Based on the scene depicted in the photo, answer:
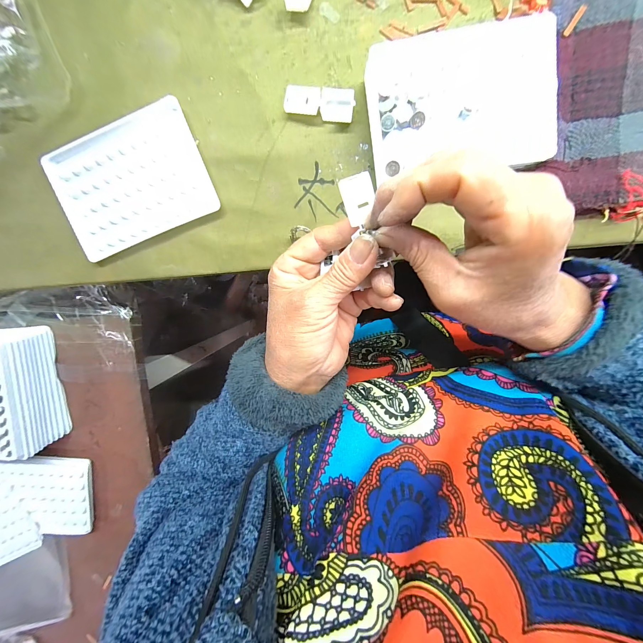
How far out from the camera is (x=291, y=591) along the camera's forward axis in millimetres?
154

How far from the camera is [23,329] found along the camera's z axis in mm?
277

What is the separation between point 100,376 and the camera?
1.031 ft

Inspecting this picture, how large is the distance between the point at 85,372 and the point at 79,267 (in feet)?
0.429

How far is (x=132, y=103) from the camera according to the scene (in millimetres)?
238

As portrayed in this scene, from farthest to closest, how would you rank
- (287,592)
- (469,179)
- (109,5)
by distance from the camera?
(109,5) → (287,592) → (469,179)

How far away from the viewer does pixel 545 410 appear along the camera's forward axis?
0.179 meters

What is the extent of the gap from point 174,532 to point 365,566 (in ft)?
0.487

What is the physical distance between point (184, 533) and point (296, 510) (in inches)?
3.52

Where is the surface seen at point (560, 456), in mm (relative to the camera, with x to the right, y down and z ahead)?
(134, 76, 153)

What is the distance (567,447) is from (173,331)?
1.127m

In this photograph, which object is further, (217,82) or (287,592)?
(217,82)

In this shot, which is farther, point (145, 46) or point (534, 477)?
point (145, 46)

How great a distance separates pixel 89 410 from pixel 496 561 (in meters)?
0.406

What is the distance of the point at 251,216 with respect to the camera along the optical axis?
0.799ft

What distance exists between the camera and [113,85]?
0.236 m

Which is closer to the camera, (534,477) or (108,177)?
(534,477)

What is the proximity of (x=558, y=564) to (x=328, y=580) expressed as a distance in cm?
10.9

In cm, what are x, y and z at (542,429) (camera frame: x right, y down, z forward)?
(13.7, 6.7, 16.9)

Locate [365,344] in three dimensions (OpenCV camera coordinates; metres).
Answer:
(0.056, 0.029, 0.349)

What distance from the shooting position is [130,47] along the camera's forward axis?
230 millimetres

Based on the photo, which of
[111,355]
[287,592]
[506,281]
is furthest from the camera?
[111,355]

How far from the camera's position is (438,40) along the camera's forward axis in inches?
8.00
